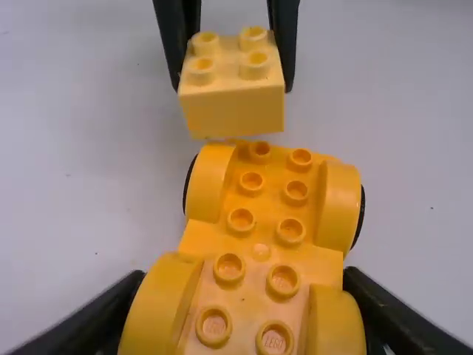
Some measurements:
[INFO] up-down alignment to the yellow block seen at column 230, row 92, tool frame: up by 0.06 metres
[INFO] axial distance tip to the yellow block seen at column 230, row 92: 0.02 metres
